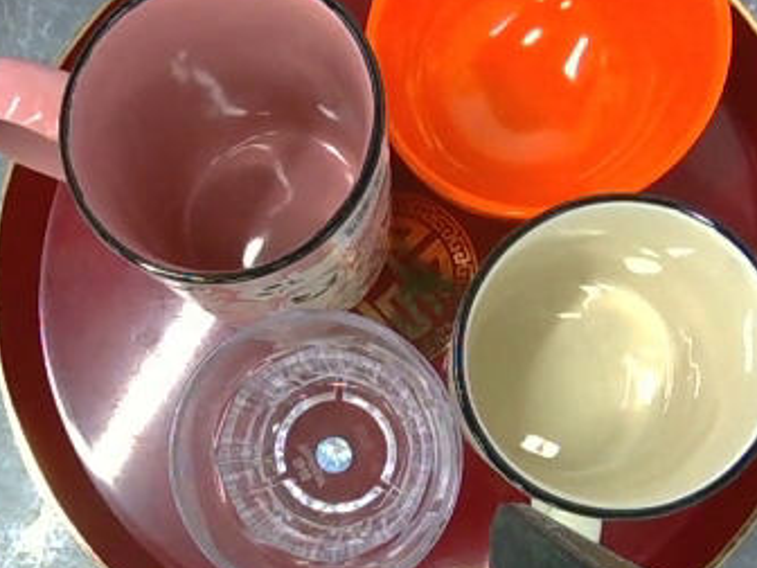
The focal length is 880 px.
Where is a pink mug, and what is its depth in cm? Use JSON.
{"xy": [212, 129], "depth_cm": 30.9}
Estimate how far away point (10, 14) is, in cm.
37.5
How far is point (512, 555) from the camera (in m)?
0.137
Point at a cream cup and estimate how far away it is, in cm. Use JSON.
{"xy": [622, 332], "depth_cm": 31.0}
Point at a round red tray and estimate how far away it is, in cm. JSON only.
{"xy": [98, 343], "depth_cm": 35.4}
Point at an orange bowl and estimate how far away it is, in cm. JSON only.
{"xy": [553, 16], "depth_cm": 29.7}
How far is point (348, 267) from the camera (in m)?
0.266
